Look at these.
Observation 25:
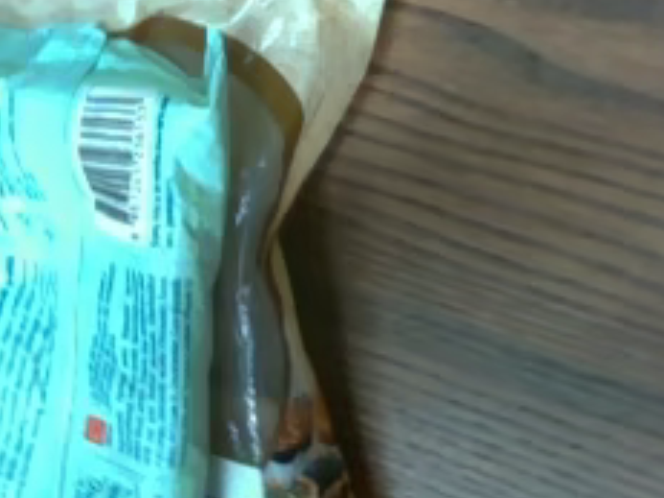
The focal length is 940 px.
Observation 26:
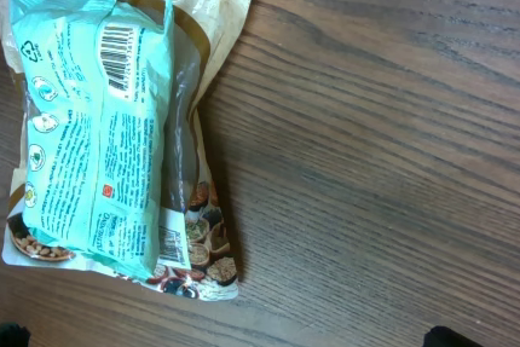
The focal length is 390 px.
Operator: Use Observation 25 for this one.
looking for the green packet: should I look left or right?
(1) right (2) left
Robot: (2) left
